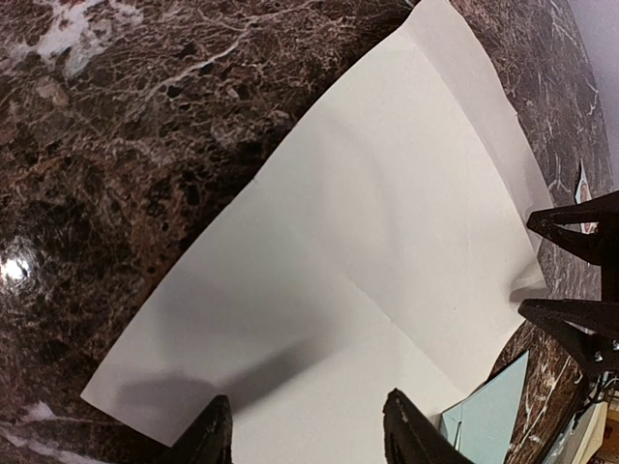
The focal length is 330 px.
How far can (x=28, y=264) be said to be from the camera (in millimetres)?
67

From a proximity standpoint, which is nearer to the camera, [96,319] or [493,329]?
[96,319]

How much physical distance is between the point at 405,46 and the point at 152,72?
108 millimetres

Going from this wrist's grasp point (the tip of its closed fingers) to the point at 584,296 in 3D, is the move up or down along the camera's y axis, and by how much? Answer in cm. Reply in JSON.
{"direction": "down", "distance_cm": 2.3}

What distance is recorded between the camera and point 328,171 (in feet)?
0.358

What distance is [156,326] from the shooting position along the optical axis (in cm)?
8.5

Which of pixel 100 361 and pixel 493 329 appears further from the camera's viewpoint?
pixel 493 329

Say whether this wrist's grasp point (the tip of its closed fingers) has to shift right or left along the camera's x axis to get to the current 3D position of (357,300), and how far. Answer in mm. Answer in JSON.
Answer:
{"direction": "right", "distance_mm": 18}

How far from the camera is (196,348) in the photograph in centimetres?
9.1

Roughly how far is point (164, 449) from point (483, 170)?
190 mm

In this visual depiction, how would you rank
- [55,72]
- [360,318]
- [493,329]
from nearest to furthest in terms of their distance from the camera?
[55,72]
[360,318]
[493,329]

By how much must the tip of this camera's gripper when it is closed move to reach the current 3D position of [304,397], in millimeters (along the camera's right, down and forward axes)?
(-1, 4, 16)

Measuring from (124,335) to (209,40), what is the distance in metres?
0.092

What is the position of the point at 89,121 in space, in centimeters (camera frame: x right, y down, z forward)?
(-5.8, -3.0, 7.4)

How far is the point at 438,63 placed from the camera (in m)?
0.140

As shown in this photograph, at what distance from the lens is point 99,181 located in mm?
77

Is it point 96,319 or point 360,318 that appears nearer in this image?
point 96,319

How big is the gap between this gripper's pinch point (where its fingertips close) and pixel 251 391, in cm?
2.0

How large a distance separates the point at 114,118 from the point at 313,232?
70 millimetres

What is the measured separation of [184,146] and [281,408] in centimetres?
9.1

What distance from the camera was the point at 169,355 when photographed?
8.7 cm

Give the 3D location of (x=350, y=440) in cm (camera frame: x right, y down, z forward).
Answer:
(2.1, 8.7, 11.9)

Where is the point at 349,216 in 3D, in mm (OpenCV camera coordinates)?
(17, -6, 114)

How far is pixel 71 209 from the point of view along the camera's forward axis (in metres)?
0.073

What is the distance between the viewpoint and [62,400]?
0.070 metres

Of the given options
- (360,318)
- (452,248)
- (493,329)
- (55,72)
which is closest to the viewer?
(55,72)

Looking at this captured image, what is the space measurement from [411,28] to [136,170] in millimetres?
135
